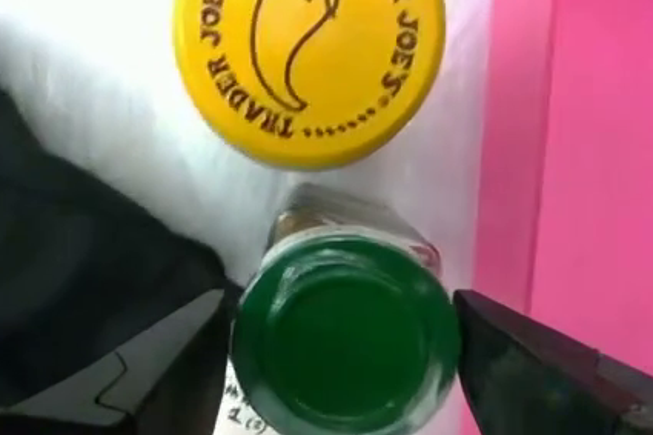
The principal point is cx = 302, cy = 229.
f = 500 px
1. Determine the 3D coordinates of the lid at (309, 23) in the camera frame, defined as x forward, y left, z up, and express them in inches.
[3.5, -0.1, 1.5]
